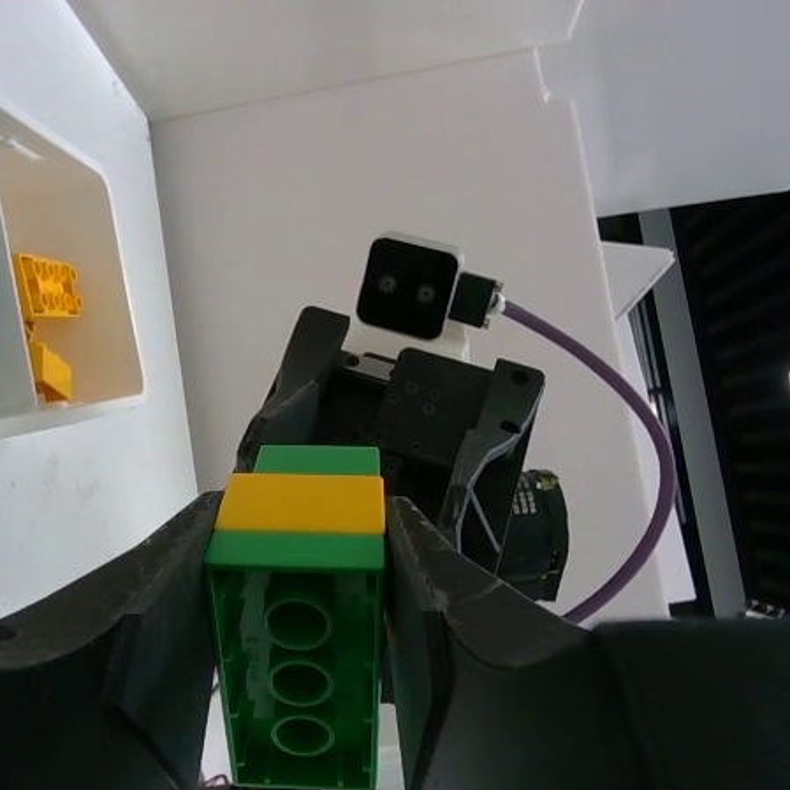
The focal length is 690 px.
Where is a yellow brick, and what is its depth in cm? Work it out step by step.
Position in the image: (261, 502)
Edges: (222, 502), (383, 505)
Apparent size = sqrt((383 - 222)^2 + (505 - 502)^2) = 161 px
Real size: about 3.1 cm
Distance = focal length * real size / apparent size = 690 * 3.1 / 161 = 13.3 cm
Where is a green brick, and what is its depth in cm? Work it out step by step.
Position in the image: (277, 458)
Edges: (257, 460), (379, 460)
Apparent size = 379 - 257 = 122 px
Real size: about 2.8 cm
Distance = focal length * real size / apparent size = 690 * 2.8 / 122 = 15.8 cm
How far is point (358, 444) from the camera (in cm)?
28.1
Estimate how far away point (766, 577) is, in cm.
417.3
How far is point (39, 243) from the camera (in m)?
0.401
